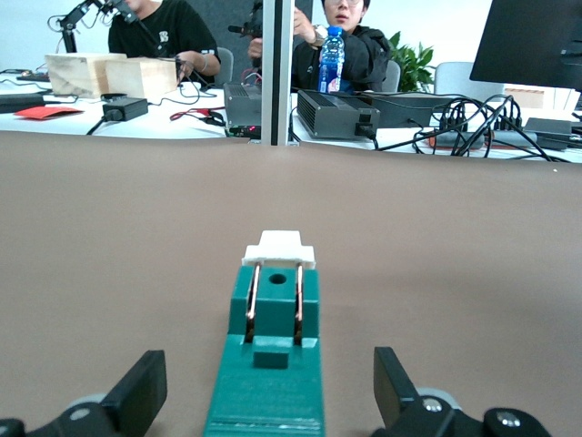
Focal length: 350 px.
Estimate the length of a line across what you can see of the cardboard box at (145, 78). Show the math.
True size ≈ 19.2 cm
Endpoints: (107, 78), (176, 78)
Size in pixels = 176 - 107 = 69 px
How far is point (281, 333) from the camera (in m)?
0.157
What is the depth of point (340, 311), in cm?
22.3
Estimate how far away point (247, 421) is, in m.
0.121
